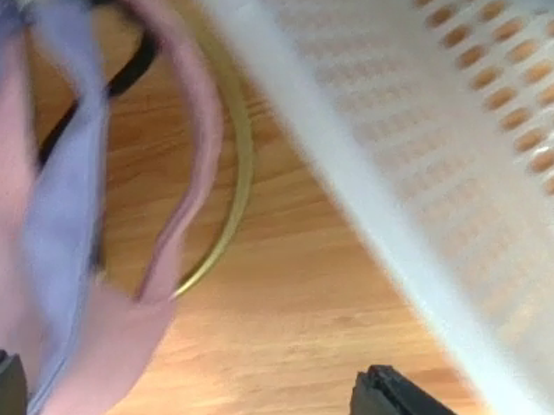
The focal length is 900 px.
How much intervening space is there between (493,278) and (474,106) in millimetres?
88

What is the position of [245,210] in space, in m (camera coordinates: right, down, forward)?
(-0.014, 0.002, 0.379)

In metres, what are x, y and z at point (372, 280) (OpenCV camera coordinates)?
(0.037, 0.030, 0.367)

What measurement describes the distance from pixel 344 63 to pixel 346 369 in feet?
0.442

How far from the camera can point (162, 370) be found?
1.277 ft

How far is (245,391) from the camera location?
1.251ft

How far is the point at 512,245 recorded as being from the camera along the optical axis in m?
0.321

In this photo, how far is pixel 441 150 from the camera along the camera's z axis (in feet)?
1.056

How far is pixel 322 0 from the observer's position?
0.315m

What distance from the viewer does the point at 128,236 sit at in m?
0.390

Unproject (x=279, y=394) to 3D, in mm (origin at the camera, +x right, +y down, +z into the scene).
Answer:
(0, 79, 378)

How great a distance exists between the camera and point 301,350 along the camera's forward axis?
0.375 meters

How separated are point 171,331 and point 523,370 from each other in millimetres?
173

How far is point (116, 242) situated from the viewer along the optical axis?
15.38 inches

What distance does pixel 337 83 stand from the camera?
28.1cm

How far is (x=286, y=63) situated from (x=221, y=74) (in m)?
0.113
